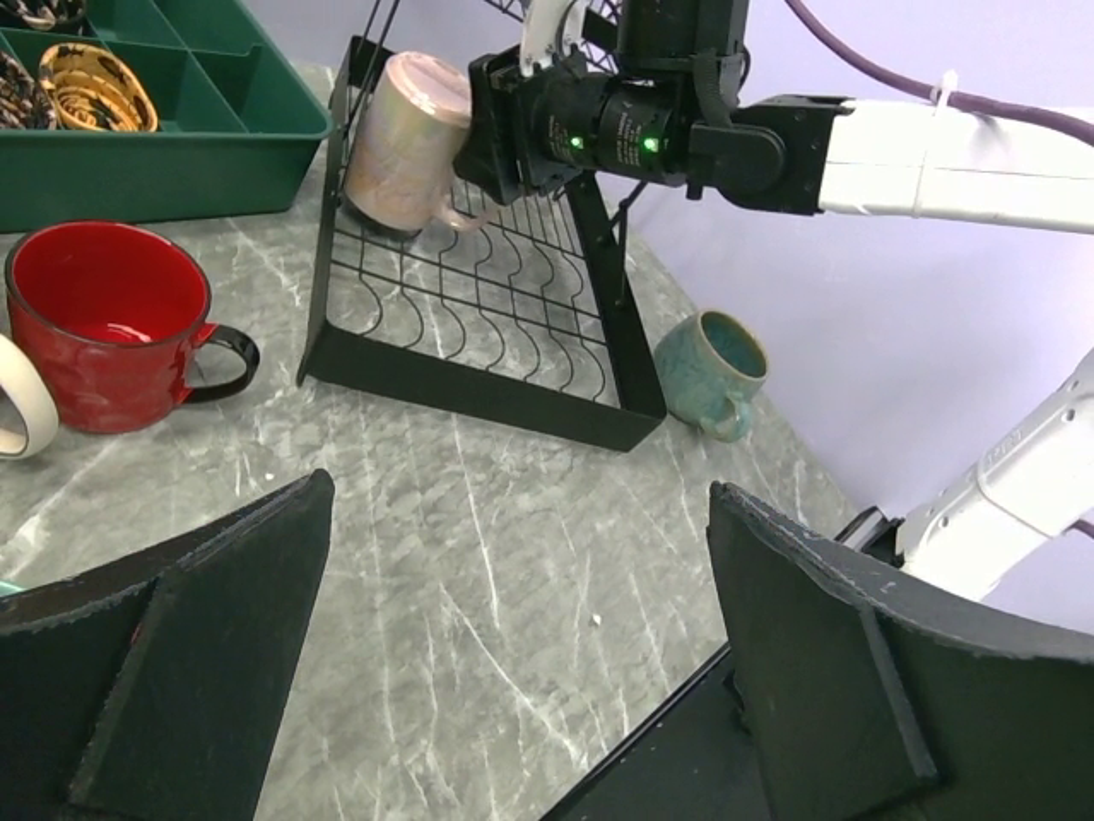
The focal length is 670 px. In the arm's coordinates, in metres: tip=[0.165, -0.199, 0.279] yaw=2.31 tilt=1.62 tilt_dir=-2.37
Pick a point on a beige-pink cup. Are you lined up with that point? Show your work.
Beige-pink cup: pixel (416, 120)
Going straight down, the gripper lands at: (238, 775)
Error right in the image ~ -0.034 m, ignoring height (the point only appears right of the landing spot because of the viewpoint)
Error up in the image ~ 0.408 m
Image right, in the arm's axes = (cos(yaw), sin(yaw)) = (cos(2.31), sin(2.31)) = (-0.674, 0.739)
Image up, in the arm's axes = (-sin(yaw), cos(yaw)) = (-0.739, -0.674)
Move = error right * image right + error up * image up = -0.034 * (-0.674, 0.739) + 0.408 * (-0.739, -0.674) = (-0.279, -0.300) m
Goal = tip + move = (0.165, -0.199) + (-0.279, -0.300) = (-0.114, -0.499) m
Length of the move = sqrt((-0.279)**2 + (-0.300)**2) = 0.410 m
Lined up (within 0.02 m)? 0.410 >= 0.02, so no
